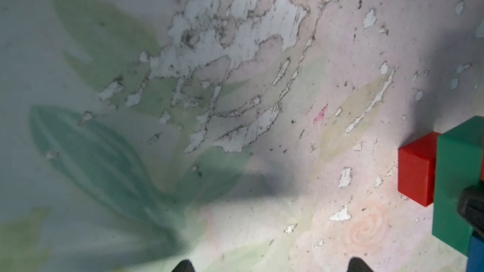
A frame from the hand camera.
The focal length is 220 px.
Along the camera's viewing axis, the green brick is 4.5 inches out.
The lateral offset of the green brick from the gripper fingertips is 3.8 inches right.
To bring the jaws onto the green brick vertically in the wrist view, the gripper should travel 1.3 inches up.
